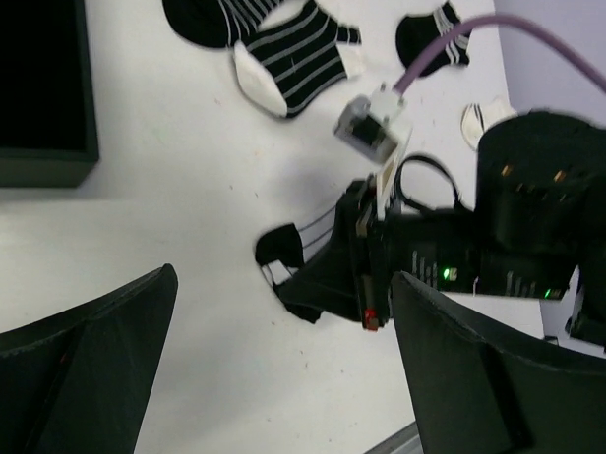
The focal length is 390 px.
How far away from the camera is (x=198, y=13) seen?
0.326m

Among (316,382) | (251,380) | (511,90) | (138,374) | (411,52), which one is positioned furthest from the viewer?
(511,90)

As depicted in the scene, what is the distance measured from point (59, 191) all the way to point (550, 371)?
11.16 inches

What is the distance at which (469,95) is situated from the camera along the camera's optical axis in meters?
0.619

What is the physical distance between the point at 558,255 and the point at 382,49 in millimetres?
365

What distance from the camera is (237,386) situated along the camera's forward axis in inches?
12.45

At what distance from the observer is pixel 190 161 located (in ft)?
1.028

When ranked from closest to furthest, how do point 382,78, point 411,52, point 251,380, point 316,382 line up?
point 251,380
point 316,382
point 382,78
point 411,52

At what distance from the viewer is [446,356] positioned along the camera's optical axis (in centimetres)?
9.6

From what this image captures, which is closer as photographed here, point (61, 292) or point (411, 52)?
point (61, 292)

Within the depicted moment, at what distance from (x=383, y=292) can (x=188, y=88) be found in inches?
8.91

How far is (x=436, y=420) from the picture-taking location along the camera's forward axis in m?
0.101

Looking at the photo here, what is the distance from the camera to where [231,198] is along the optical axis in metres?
0.333

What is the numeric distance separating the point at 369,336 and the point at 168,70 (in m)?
0.324

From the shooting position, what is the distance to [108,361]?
0.318 feet

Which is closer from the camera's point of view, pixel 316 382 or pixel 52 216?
pixel 52 216

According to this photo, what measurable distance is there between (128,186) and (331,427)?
0.289m

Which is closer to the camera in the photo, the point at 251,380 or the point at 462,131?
the point at 251,380

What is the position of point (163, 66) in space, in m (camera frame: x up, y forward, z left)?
(0.130, 0.308, 0.112)

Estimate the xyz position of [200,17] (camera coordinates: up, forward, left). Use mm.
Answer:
(179, 326, 87)

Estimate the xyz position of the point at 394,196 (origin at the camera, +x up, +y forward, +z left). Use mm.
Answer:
(21, 267, -63)

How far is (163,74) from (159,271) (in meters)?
0.229

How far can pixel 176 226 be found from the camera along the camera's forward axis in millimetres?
300
